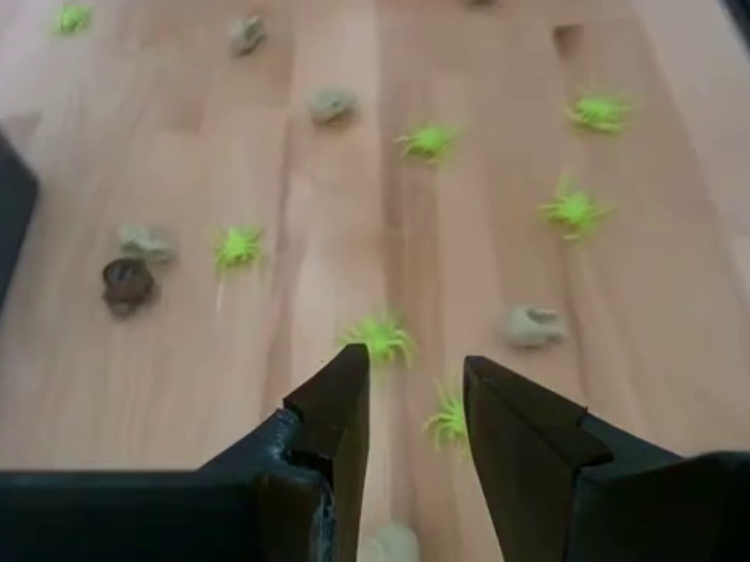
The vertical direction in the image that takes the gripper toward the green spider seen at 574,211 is up.
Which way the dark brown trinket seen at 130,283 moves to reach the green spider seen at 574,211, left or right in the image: right.
